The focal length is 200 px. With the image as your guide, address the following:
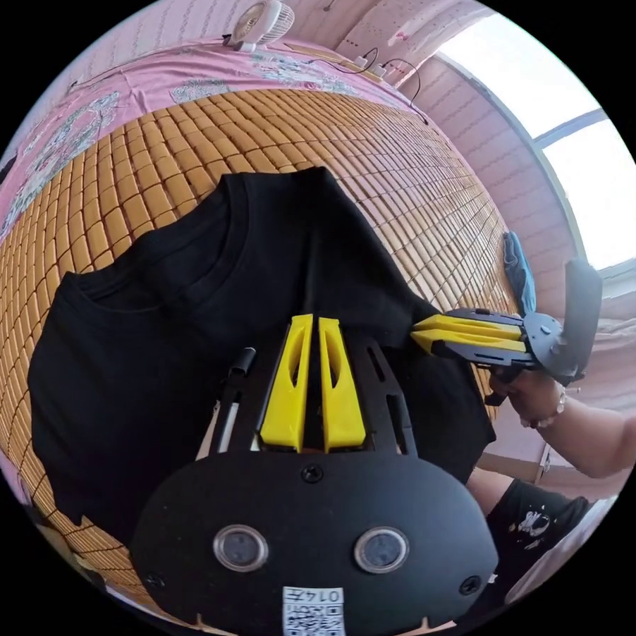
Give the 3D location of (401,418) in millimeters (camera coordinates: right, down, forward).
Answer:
(32, 38, 66)

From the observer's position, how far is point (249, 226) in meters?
0.15

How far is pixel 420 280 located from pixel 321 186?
0.16 meters

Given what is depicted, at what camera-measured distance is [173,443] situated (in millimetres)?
106

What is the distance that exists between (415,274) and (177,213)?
26.2cm

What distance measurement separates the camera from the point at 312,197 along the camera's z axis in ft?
0.57

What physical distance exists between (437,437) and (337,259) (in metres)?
0.25

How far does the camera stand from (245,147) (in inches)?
6.56

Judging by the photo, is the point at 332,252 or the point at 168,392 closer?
the point at 168,392

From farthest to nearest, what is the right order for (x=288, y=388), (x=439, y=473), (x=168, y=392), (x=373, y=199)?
(x=373, y=199)
(x=168, y=392)
(x=288, y=388)
(x=439, y=473)

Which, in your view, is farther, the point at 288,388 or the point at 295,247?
the point at 295,247

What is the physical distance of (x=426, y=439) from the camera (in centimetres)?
19.0

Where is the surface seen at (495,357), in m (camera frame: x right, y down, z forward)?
(0.152, 0.034, 0.127)

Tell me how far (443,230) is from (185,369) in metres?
0.39

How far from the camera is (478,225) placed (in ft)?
1.18

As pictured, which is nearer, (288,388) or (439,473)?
(439,473)

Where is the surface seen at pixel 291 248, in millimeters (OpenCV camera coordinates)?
(-23, -60, 164)

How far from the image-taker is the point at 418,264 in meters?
0.23

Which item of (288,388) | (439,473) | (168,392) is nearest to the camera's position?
(439,473)

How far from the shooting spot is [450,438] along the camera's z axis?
0.685 ft

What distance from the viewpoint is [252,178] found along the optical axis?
0.510 ft

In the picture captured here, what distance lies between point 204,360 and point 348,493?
0.413 ft

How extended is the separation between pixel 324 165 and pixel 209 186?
0.14 m
